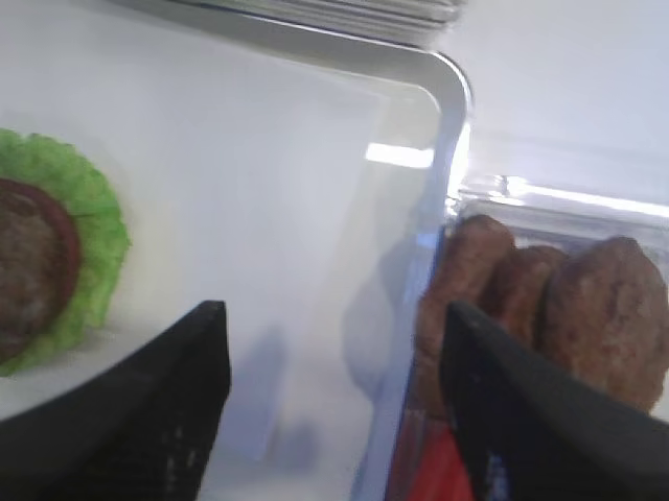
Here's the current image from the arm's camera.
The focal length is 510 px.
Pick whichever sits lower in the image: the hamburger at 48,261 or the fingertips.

The fingertips.

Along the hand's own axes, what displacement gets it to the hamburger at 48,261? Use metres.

0.128 m left, 0.028 m down and 0.106 m forward.

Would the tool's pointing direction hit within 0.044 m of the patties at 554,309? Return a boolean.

False

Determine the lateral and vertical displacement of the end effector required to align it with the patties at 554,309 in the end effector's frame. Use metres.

0.089 m right and 0.037 m down.

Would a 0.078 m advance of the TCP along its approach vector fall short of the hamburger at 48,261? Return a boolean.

True

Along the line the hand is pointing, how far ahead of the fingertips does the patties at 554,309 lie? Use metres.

Roughly 0.078 m.

